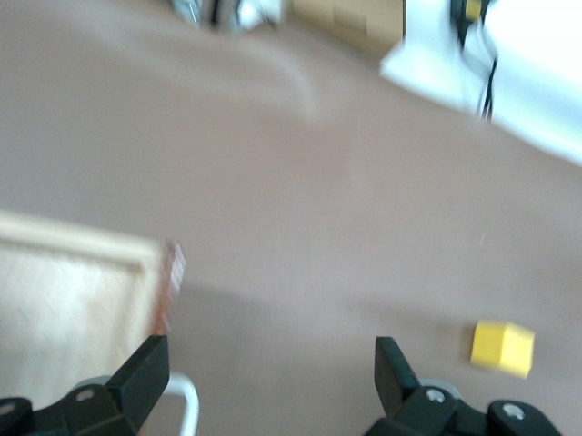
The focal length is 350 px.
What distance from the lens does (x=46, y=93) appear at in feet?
1.213

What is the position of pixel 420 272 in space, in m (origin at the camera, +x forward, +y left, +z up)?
(0.477, -0.172, -0.068)

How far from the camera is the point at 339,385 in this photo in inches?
16.06

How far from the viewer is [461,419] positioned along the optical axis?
101mm

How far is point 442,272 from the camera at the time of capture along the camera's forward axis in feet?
1.605

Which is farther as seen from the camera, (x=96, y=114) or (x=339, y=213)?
(x=339, y=213)

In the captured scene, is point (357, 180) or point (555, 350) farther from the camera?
point (555, 350)

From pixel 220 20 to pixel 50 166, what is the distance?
270mm

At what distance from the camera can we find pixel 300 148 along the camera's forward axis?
1.495ft

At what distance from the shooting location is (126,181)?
378 millimetres

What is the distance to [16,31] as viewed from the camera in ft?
1.222

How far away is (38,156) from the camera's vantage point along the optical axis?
35.5 centimetres

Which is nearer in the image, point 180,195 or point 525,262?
point 180,195

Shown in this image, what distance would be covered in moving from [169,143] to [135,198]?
0.075m

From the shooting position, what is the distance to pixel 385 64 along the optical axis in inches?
20.97

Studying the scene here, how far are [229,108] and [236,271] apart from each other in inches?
7.87

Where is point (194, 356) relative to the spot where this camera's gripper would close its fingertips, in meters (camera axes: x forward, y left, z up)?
(0.199, 0.093, -0.077)

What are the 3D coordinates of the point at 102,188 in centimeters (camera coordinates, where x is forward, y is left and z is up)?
(36.9, 20.1, 3.5)

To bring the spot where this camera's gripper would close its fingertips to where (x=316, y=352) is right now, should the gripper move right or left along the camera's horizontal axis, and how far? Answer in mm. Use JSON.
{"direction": "right", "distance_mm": 37}

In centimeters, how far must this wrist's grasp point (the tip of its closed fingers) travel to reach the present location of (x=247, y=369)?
23.8

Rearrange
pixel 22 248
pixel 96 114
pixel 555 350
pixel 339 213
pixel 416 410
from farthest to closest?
pixel 555 350 → pixel 339 213 → pixel 96 114 → pixel 22 248 → pixel 416 410

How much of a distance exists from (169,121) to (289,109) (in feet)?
0.500

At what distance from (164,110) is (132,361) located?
0.343 metres

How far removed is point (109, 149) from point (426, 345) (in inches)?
17.66

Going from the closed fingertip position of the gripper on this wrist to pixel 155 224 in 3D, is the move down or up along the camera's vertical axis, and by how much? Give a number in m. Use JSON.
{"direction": "up", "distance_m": 0.059}

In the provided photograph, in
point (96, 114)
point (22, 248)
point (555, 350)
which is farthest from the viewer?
point (555, 350)

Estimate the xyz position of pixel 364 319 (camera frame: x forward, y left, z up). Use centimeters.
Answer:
(43.5, -8.7, -12.0)
